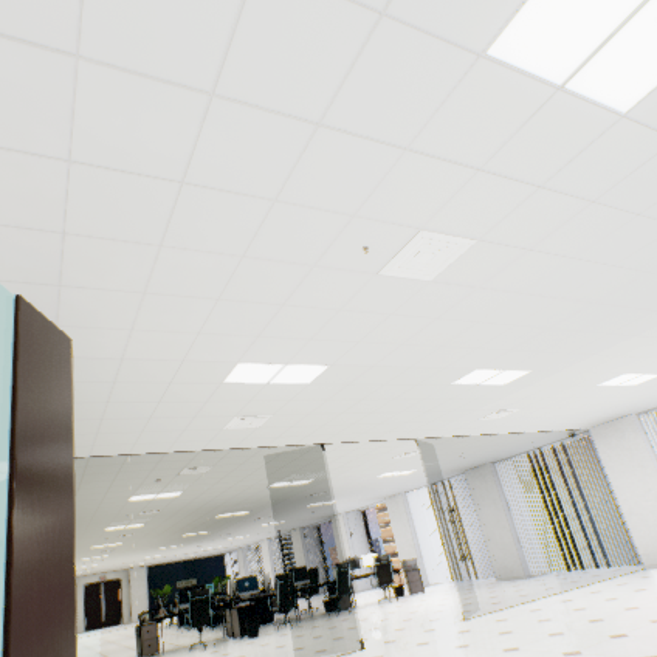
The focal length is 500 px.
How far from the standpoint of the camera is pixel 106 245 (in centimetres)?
271

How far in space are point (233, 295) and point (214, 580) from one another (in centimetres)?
3130

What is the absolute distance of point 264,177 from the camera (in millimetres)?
2537

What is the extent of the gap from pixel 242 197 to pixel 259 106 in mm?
540

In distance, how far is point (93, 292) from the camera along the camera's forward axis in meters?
3.05

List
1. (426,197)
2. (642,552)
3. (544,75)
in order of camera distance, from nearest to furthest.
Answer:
(544,75)
(426,197)
(642,552)

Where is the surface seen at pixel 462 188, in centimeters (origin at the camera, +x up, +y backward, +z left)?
(77, -297, -74)

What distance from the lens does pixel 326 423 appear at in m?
6.90

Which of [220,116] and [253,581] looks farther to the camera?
[253,581]

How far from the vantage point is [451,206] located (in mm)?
3096

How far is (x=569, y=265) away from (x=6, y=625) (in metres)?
4.19

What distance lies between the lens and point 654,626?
17.1ft

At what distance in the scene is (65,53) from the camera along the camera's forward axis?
180cm

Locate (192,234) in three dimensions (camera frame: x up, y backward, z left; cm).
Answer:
(51, -279, 77)

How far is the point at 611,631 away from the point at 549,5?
235 inches

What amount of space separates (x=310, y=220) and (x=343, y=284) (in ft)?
2.60

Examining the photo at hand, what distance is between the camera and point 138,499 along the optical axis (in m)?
9.29

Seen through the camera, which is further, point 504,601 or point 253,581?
point 253,581

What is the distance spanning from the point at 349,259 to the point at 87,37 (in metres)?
1.94

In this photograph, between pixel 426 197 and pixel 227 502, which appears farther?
pixel 227 502

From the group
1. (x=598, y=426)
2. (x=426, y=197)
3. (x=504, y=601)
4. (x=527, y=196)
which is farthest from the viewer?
(x=598, y=426)

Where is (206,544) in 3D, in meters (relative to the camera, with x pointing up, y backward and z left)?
(-10.18, -21.98, 5.74)

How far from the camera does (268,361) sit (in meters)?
4.57
